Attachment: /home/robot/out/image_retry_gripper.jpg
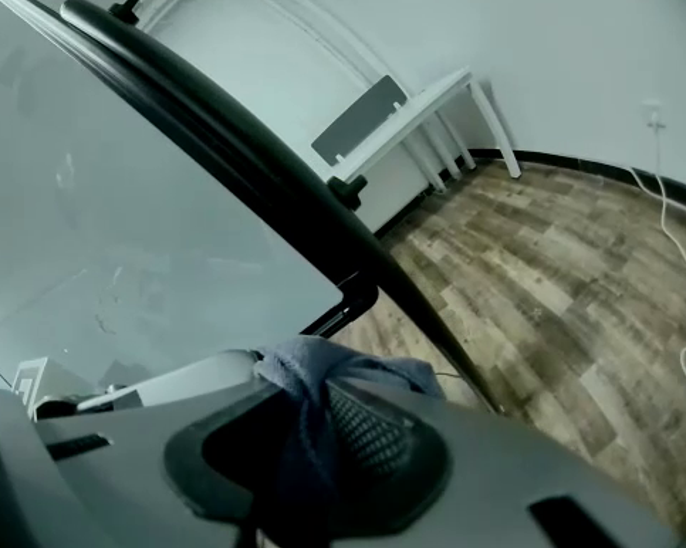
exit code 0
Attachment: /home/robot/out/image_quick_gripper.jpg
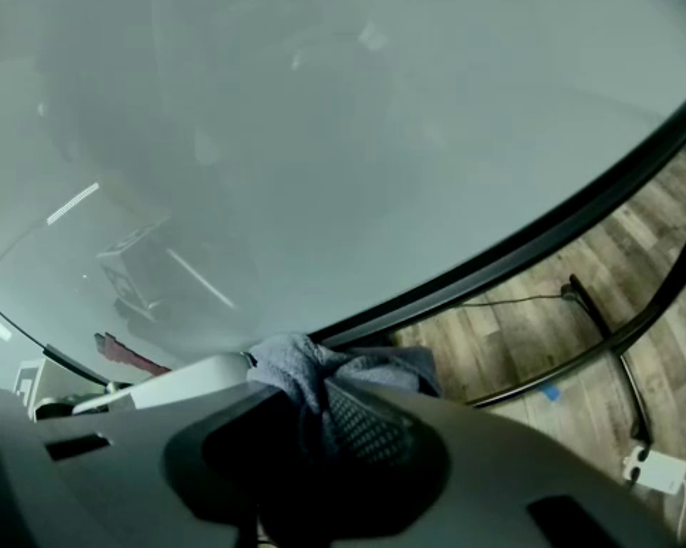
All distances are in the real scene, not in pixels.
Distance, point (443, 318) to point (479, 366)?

About 208 millimeters.

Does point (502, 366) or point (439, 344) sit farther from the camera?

Point (439, 344).

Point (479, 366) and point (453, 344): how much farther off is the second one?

About 89 millimeters.

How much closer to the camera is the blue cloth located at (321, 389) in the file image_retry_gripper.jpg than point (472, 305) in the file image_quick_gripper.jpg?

604 millimeters.

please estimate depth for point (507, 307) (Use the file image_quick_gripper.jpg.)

About 621 millimeters.

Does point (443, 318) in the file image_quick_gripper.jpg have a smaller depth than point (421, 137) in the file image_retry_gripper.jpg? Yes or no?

Yes.

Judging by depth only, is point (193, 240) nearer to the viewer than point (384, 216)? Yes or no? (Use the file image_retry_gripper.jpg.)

Yes.

